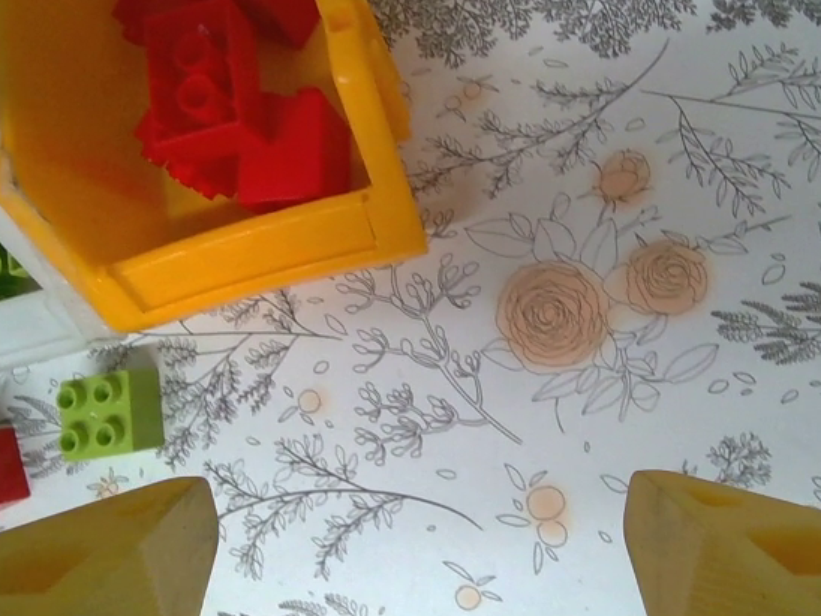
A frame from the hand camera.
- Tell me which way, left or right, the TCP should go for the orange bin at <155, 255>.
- left
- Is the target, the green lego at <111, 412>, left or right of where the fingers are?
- left
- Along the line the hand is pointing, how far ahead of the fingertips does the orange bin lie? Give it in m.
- 0.113 m
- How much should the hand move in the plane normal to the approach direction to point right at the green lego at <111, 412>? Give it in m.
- 0.116 m left, then 0.069 m down
